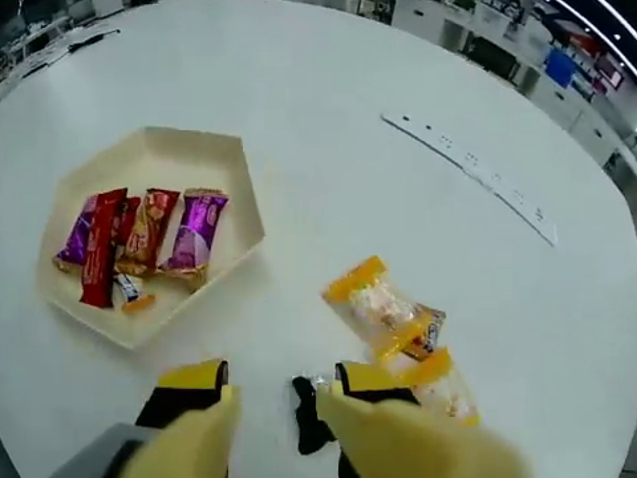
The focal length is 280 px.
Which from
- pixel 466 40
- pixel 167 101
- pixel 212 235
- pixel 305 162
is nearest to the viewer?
pixel 212 235

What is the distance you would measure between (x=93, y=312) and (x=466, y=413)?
27.2 cm

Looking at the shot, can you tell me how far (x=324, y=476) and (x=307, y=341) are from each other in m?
0.10

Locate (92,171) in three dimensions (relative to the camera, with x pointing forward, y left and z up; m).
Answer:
(0.203, 0.220, 0.068)

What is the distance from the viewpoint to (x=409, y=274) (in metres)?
0.22

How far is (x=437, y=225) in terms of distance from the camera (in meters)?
0.25

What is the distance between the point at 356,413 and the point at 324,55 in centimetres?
54.1

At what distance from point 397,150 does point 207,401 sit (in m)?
0.30

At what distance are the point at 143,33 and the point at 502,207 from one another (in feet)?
3.03

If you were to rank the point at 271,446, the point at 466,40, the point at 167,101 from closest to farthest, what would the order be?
the point at 271,446 → the point at 167,101 → the point at 466,40

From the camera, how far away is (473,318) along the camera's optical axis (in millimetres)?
206

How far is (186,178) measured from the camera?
9.22 inches

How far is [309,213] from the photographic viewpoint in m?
0.24

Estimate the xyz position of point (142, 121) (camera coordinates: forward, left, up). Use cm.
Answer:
(28.4, 22.1, 15.4)

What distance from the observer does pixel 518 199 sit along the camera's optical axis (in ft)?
0.98

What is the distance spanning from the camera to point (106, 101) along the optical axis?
12.22 inches

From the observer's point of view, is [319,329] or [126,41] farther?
[126,41]

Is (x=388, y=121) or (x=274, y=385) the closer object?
(x=274, y=385)

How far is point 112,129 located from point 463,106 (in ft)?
1.84

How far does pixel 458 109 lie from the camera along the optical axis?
401mm

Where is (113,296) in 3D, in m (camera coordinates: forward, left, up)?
(0.162, 0.149, -0.043)

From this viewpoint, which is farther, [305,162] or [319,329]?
[305,162]

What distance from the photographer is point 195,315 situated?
17.7 cm
